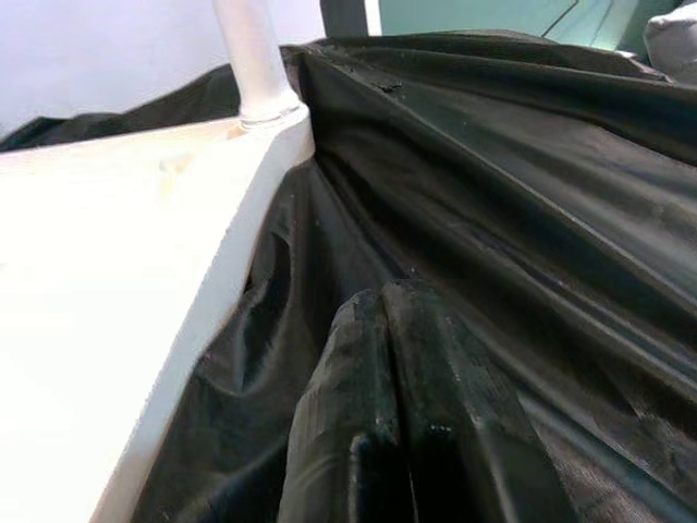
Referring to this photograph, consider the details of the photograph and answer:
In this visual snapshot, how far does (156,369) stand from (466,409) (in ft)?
0.352

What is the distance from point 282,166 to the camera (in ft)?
0.844

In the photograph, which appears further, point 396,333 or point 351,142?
point 351,142

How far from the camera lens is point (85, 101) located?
484mm

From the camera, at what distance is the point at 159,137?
1.065ft

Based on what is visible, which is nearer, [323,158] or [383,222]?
[383,222]

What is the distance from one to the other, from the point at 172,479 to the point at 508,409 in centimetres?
9.6

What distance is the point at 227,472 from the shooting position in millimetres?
118

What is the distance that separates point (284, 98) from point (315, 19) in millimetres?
330

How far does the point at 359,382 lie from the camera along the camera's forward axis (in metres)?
0.062

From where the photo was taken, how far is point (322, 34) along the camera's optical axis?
56.7 cm

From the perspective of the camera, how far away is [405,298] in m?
0.079

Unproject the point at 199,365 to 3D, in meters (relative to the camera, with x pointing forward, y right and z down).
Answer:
(0.144, -0.049, 0.035)

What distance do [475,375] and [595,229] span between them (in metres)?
0.138

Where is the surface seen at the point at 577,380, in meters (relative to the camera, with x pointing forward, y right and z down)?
(0.123, 0.064, 0.034)

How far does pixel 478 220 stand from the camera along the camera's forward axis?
0.631 ft

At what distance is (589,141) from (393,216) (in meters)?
0.125

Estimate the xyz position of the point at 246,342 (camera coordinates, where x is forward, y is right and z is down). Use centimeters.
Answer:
(15.0, -3.5, 2.9)

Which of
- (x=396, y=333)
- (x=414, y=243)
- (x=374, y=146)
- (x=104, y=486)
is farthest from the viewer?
(x=374, y=146)

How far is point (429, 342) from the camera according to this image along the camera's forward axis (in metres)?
0.066

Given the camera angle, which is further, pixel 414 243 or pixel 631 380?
pixel 414 243

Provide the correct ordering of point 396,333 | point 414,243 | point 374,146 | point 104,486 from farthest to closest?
point 374,146, point 414,243, point 104,486, point 396,333

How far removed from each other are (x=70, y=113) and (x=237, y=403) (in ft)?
1.601
